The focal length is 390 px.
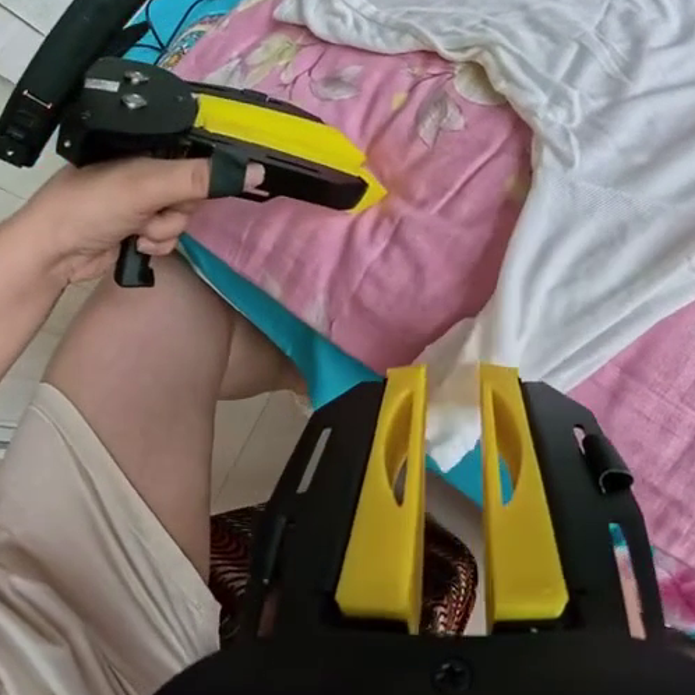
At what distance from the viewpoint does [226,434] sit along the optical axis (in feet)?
3.36

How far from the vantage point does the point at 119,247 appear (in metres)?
0.23

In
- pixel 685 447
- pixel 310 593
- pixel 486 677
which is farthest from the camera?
pixel 685 447

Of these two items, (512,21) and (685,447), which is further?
(512,21)

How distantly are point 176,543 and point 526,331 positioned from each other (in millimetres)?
329

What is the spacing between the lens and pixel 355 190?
0.750 feet

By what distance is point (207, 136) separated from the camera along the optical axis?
18.2 centimetres

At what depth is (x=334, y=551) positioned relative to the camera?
66 millimetres

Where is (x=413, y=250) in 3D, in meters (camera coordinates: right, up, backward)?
(0.039, 0.059, -0.231)

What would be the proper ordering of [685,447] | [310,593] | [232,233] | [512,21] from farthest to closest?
[232,233] → [512,21] → [685,447] → [310,593]

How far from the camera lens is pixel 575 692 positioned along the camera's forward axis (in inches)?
1.28

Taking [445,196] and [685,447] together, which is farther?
[445,196]

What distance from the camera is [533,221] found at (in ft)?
0.60

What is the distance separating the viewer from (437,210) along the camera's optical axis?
226 millimetres

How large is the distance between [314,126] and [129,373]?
26.1cm

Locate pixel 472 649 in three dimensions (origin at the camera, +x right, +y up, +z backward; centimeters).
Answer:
(1.5, -4.2, -4.2)

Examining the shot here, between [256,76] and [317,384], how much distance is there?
302 mm

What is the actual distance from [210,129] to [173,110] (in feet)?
0.11

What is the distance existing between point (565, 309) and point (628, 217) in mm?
65

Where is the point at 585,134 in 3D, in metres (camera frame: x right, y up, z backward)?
(0.130, 0.128, -0.179)

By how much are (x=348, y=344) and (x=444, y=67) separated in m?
0.21

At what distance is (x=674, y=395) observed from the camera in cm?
14.4

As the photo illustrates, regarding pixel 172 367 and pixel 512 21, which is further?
pixel 172 367
